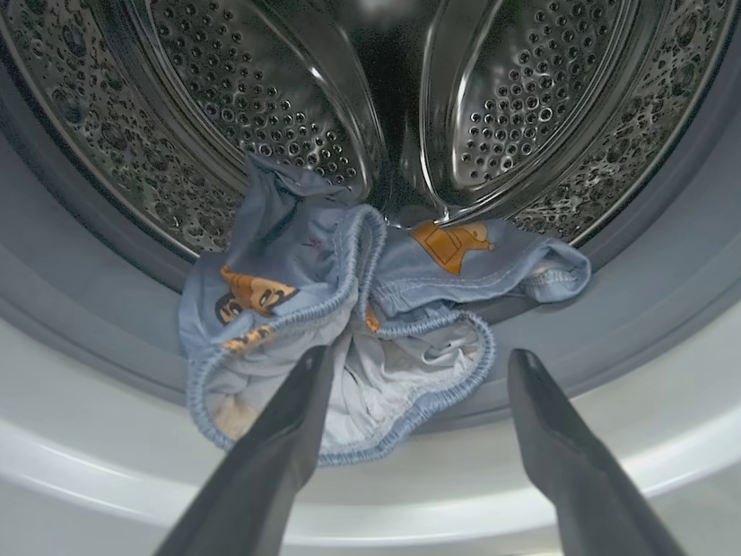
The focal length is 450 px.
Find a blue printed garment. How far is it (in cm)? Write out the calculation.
Position in the image: (331, 281)
Edge pixels: (183, 288), (490, 368)
Size in pixels = √((490 - 183)² + (368 - 288)²) = 317 px
Real size ≈ 15.3 cm
Depth = focal length · real size / size in pixels = 450 · 15.3 / 317 = 21.7 cm
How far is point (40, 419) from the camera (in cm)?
20.3
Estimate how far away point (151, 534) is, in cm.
24.6
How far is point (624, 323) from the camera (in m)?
0.187
